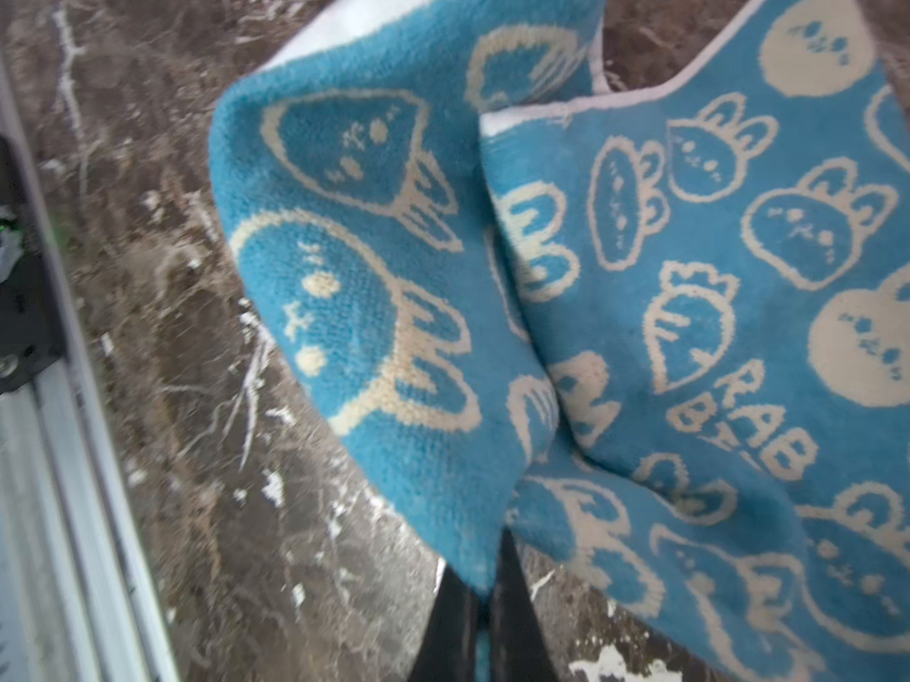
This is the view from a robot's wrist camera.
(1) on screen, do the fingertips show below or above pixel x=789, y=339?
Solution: Below
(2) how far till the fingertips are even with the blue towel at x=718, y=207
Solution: 138 mm
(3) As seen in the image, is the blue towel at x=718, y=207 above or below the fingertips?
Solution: Above
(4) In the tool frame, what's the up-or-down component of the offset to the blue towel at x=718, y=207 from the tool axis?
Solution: Up: 43 mm
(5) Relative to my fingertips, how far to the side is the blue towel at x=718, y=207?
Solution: Right: 120 mm
